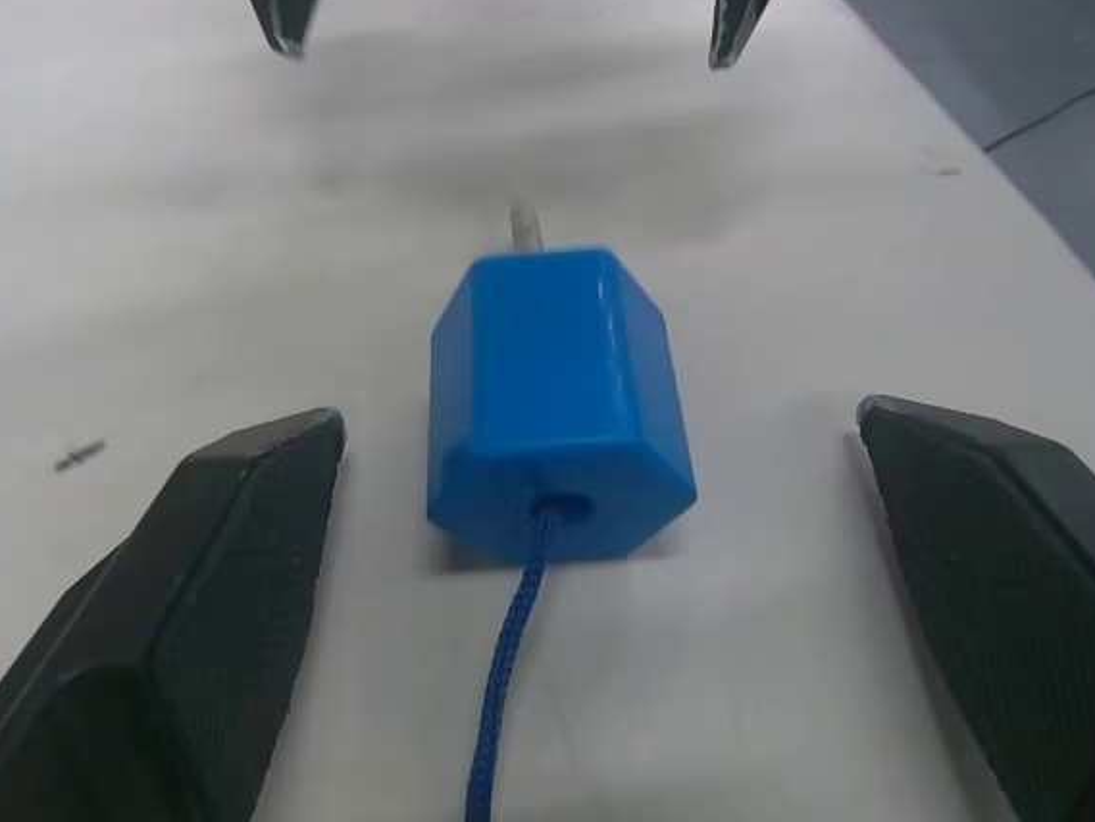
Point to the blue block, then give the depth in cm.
(555, 403), 8.2 centimeters

